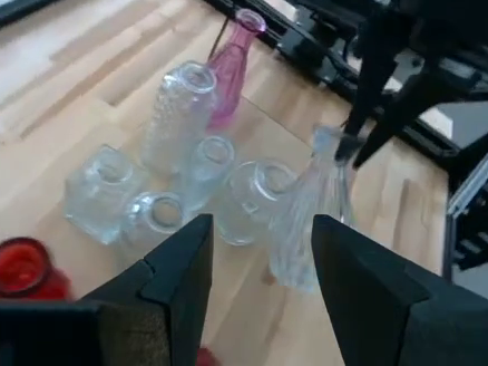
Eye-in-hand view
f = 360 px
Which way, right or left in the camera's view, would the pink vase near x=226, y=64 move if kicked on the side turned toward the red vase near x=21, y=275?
Right
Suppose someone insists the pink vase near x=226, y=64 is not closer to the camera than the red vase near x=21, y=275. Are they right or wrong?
Right
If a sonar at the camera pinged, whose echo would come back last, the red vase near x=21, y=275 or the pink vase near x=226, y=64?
The pink vase
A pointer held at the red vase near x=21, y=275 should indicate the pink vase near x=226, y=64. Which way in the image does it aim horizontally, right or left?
Right
